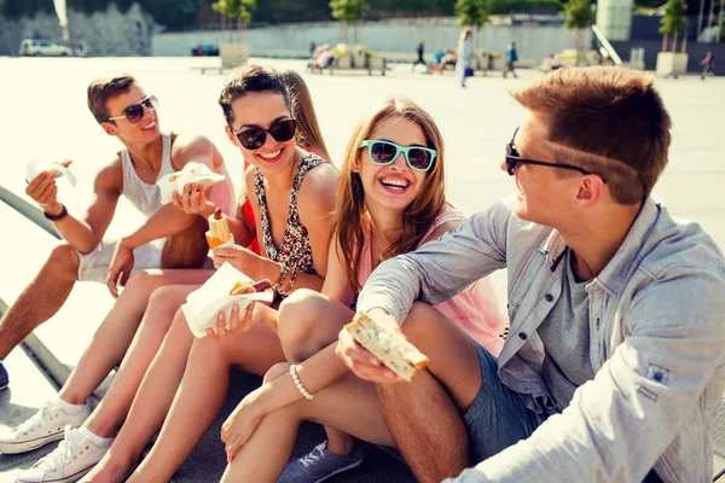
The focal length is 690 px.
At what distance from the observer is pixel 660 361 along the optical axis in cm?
148

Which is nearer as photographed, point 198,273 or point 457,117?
point 198,273

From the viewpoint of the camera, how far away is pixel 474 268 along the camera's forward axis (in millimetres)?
2248

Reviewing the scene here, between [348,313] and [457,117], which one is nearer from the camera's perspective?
[348,313]

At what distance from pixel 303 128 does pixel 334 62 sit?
25.5 meters

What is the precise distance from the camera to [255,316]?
2373 mm

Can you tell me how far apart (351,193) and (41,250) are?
341 centimetres

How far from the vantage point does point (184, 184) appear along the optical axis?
2945 millimetres

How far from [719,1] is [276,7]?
1283 inches

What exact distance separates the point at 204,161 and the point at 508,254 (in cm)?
196

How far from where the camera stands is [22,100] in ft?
44.5

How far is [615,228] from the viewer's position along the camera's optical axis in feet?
5.78

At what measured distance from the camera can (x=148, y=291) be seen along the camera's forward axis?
2.96 m

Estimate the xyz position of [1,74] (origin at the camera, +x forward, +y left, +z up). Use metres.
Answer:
(22.06, 11.52, 5.34)

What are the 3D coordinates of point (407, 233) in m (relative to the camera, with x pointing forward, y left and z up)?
(2.58, -0.17, 0.03)

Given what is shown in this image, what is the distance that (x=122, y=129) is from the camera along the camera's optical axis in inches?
142

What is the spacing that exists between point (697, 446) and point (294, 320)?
1164mm

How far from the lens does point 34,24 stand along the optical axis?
57.9 m

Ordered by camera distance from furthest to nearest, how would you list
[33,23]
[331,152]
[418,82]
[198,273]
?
[33,23] > [418,82] > [331,152] > [198,273]

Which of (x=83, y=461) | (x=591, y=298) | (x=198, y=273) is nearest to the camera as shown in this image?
(x=591, y=298)

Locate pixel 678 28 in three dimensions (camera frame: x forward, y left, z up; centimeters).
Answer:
(3206, -1466, 990)

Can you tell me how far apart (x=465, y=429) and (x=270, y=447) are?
0.59 metres

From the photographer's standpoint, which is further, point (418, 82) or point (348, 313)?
point (418, 82)
